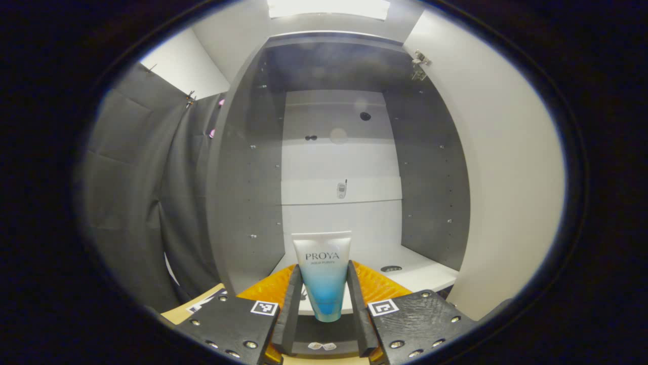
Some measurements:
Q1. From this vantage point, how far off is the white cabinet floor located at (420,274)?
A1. 23.9 cm

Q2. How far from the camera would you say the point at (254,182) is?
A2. 28.5 cm

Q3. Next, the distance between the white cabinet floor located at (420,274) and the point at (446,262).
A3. 7.0 cm

